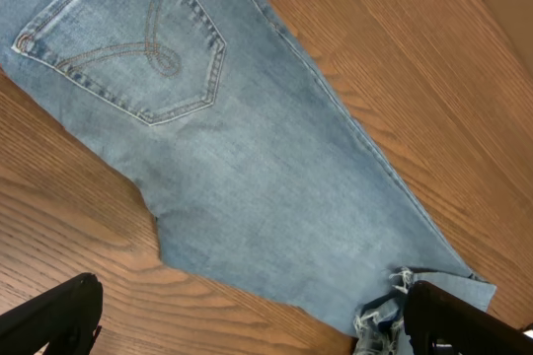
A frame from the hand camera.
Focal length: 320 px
Judging by the camera view, is the denim @ x=181, y=83 within 400 mm of the gripper's fingertips, straight-line? -> yes
Alignment check: must the back pocket @ x=137, y=49 move left or right in the picture to be in line with the fixed gripper? -> right
Is the gripper's fingertip position short of the back pocket @ x=137, y=49 after moving 100 mm forward? -> yes
